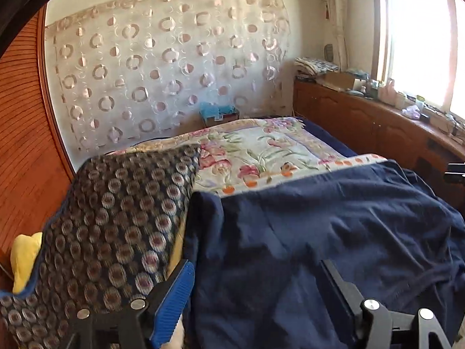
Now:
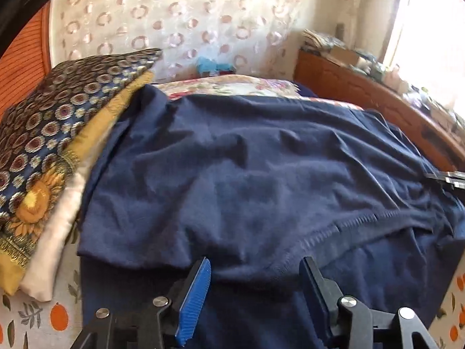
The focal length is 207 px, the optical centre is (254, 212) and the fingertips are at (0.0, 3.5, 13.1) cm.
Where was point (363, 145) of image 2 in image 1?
[392, 213]
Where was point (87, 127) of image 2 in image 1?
[173, 251]
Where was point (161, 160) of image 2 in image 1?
[250, 280]
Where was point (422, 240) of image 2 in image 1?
[443, 289]
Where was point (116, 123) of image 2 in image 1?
[184, 239]
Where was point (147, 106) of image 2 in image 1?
[212, 219]
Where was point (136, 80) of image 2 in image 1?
[192, 183]
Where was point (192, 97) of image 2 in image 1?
[247, 197]
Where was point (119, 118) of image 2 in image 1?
[185, 232]
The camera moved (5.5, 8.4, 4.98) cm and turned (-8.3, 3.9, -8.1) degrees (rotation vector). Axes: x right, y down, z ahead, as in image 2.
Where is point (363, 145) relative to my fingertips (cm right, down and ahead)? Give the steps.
Match in image 1: (392, 213)
Lens distortion: too large to triangulate
Depth by eye ≈ 23.5 cm
Right of the camera ≈ 14.2 cm
Down from the camera ≈ -8.7 cm
From the fingertips = (right, down, depth) − fingertips = (14.2, -8.7, 23.5) − (0.0, 3.5, 13.1) = (14.2, -12.2, 10.4) cm
Between the fingers? no
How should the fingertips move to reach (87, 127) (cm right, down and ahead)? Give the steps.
Match in image 1: (173, 251)
Lens distortion: too large to triangulate
Depth by eye ≈ 13.0 cm
Right of the camera ≈ -15.2 cm
Down from the camera ≈ -7.7 cm
From the fingertips = (right, down, depth) − fingertips = (-15.2, -7.7, 13.0) − (0.0, 3.5, 13.1) = (-15.2, -11.2, -0.1) cm
Between the fingers? no
